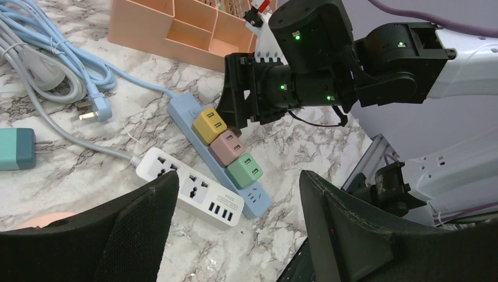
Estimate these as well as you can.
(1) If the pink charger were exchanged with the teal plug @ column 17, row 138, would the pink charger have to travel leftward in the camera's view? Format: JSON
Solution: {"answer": "yes"}
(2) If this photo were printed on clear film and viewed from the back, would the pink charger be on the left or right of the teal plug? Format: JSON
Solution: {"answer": "left"}
